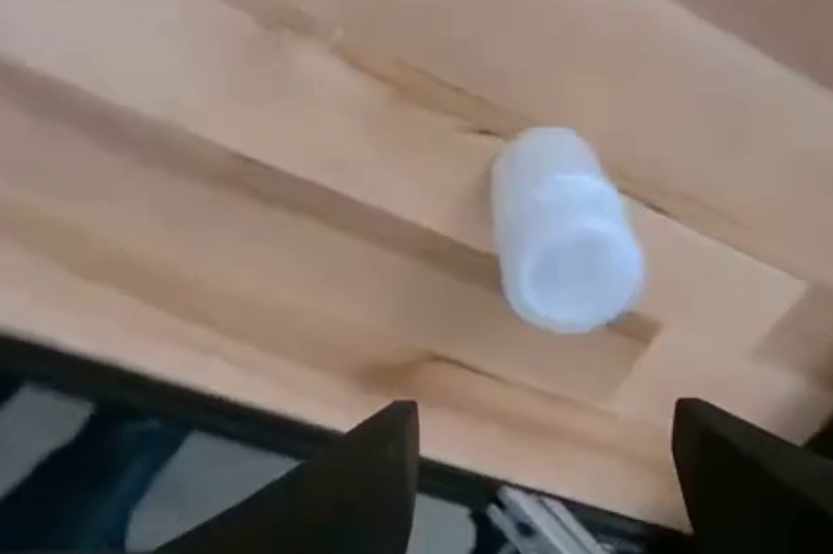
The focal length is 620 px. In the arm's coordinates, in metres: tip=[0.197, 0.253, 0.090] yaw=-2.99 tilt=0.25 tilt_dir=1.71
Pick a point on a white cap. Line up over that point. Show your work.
White cap: at (567, 240)
Spot straight below the gripper: (547, 313)
Offset right in the picture ≈ 0.004 m
Offset up in the picture ≈ 0.018 m
Picture right, in the arm's axes = (cos(yaw), sin(yaw)) = (cos(-2.99), sin(-2.99)) = (-0.989, -0.151)
Picture up, in the arm's axes = (-sin(yaw), cos(yaw)) = (0.151, -0.989)
Move = offset right × picture right + offset up × picture up = 0.004 × (-0.989, -0.151) + 0.018 × (0.151, -0.989) = (-0.001, -0.018) m
New position = tip + move = (0.197, 0.253) + (-0.001, -0.018) = (0.196, 0.235) m
Distance to move = √((-0.001)² + (-0.018)²) = 0.018 m
Already lined up (within 0.02 m)? 0.018 < 0.02, so yes
